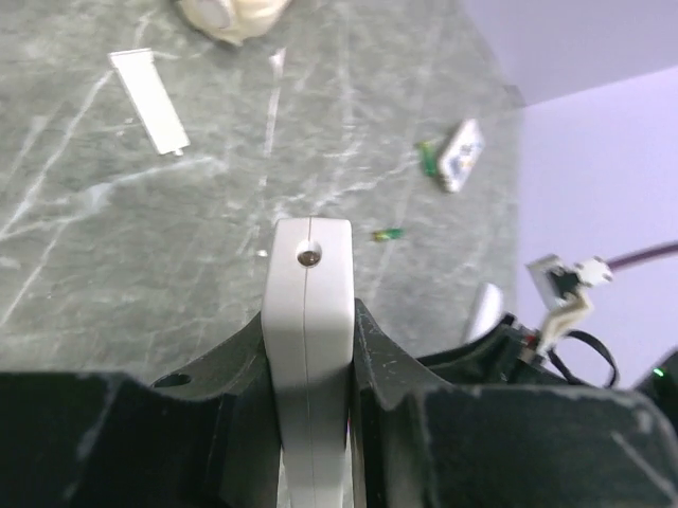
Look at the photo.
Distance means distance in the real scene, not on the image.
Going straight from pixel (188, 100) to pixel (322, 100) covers 5.6 in.
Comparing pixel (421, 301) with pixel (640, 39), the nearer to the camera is pixel (421, 301).
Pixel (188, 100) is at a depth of 11.0 in.
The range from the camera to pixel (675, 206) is 26.3 in.
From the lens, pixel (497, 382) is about 11.3 in away.
